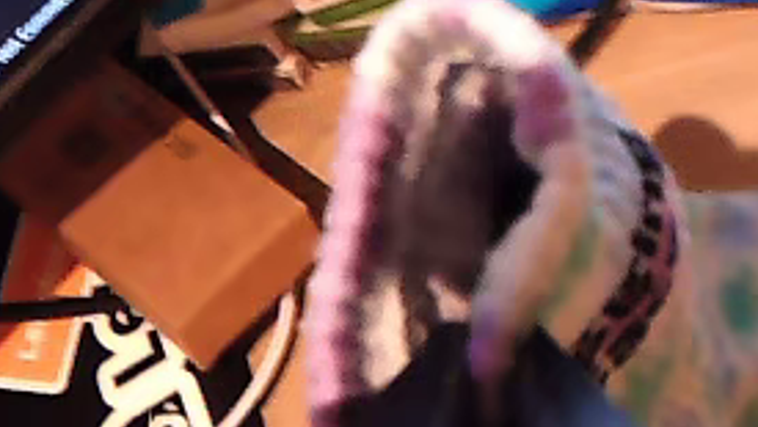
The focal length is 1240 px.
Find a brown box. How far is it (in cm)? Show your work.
Pixel: (186, 227)
Edge pixels: (101, 274), (220, 140)
Size in the image = sqrt((220 - 101)**2 + (274 - 140)**2) = 179 px
Real size ~ 5.3 cm
Depth = focal length * real size / size in the image = 1240 * 5.3 / 179 = 36.7 cm
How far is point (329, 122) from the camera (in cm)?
43.3
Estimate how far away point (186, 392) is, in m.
0.39
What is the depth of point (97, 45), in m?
0.33
